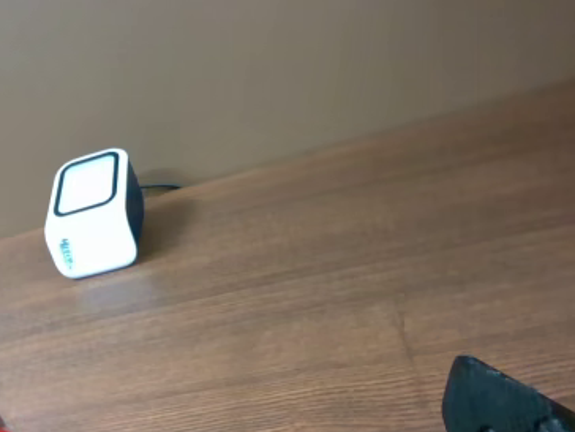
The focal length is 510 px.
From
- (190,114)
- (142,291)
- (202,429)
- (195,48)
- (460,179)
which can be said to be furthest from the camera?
(190,114)

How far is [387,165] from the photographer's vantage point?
1.828ft

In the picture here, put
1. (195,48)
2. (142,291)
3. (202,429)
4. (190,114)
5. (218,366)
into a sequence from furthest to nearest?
(190,114), (195,48), (142,291), (218,366), (202,429)

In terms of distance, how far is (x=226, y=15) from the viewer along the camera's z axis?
541mm

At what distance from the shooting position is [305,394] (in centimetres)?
32.5

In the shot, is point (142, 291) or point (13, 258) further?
point (13, 258)

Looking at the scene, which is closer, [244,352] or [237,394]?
[237,394]

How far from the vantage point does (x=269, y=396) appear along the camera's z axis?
0.33 meters

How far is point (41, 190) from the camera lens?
2.021ft

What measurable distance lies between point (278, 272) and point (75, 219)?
20.8 cm

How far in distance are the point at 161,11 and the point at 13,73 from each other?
7.42 inches

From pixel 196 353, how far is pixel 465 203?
258mm

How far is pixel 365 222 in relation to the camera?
18.73 inches

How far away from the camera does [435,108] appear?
624 millimetres

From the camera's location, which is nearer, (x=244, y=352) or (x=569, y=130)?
(x=244, y=352)

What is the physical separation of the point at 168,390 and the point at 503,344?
8.36 inches

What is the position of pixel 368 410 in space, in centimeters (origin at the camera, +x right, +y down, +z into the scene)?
(4.4, 11.0, 30.7)

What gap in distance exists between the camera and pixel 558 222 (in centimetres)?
41.5

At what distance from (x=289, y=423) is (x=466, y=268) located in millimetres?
172

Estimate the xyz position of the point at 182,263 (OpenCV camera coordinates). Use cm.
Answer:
(-10.1, 4.5, 48.5)

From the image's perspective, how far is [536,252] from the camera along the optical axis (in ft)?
1.29

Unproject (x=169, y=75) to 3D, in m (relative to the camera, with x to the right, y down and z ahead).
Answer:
(-0.134, -0.160, 0.565)

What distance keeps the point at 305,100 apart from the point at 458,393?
528mm
